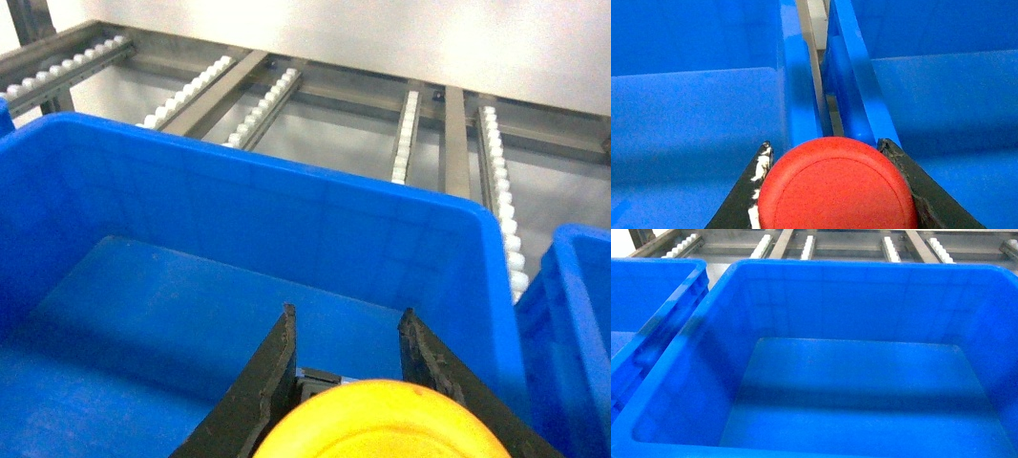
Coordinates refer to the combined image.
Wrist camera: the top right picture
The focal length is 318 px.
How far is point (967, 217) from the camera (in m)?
0.069
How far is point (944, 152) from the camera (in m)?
0.367
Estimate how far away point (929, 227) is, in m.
0.073
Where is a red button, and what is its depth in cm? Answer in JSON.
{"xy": [835, 205], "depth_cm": 6.6}
